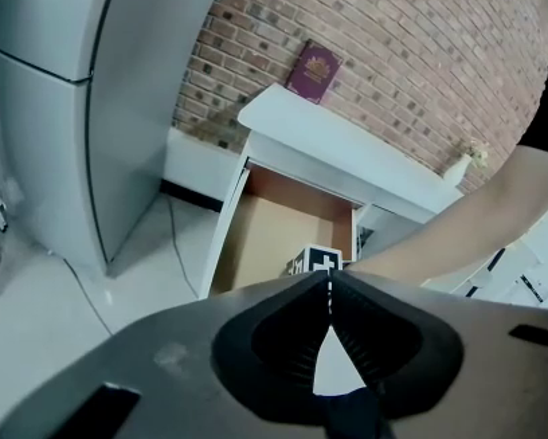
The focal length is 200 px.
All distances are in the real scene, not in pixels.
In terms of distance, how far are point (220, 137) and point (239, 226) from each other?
596mm

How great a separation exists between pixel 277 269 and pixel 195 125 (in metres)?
0.763

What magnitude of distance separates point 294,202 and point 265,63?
602 millimetres

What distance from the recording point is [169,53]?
0.490 m

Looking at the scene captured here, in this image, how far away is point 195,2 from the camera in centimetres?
40.4

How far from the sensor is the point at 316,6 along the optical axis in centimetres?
49.5

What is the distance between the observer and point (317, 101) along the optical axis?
0.721 m

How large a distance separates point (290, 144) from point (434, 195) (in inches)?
21.04

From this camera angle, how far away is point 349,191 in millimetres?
408

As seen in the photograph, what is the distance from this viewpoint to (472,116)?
2.231ft

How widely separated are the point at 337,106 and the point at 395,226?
2.326ft

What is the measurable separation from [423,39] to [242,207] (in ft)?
3.321

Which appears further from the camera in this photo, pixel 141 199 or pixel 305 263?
pixel 141 199

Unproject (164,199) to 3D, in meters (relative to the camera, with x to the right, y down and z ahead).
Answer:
(-0.582, -0.087, 1.066)

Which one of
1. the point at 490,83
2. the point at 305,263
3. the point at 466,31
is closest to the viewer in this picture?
the point at 305,263

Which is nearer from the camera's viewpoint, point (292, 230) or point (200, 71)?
point (292, 230)

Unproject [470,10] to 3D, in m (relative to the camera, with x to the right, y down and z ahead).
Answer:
(0.854, -0.935, 0.318)

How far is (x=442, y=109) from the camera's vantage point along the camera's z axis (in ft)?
2.275

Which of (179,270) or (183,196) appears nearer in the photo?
(179,270)

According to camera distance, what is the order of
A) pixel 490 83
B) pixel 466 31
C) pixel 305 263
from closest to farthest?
pixel 305 263 < pixel 466 31 < pixel 490 83

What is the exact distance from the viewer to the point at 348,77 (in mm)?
673

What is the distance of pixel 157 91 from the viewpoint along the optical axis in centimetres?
57.0

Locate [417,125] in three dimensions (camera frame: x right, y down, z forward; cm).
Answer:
(70.9, -45.7, 77.5)
